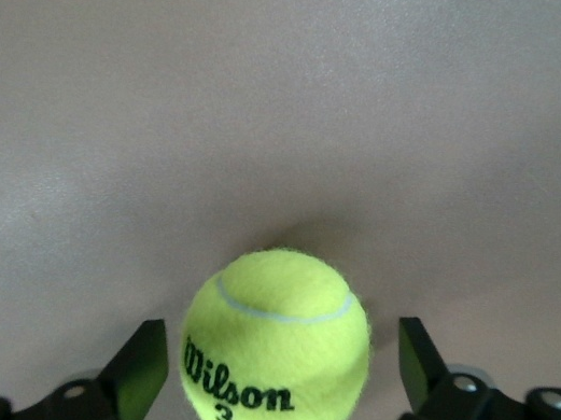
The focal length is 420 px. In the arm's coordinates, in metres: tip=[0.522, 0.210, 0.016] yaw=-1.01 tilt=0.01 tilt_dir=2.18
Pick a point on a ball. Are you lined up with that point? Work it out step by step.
Ball: pixel (278, 341)
Where the gripper would land: (282, 327)
Offset right in the image ≈ 0.002 m
Offset up in the image ≈ 0.014 m (measured parallel to the ground, though from here the point appears below the landing spot)
Image right, in the arm's axes = (cos(yaw), sin(yaw)) = (cos(-1.01), sin(-1.01)) = (0.532, -0.847)
Image up, in the arm's axes = (-sin(yaw), cos(yaw)) = (0.847, 0.532)
Move = offset right * image right + offset up * image up = 0.002 * (0.532, -0.847) + 0.014 * (0.847, 0.532) = (0.013, 0.006) m
New position = tip + move = (0.522, 0.210) + (0.013, 0.006) = (0.535, 0.216) m
Distance to move = sqrt(0.013^2 + 0.006^2) = 0.014 m
Lined up (within 0.02 m)? 0.014 < 0.02, so yes
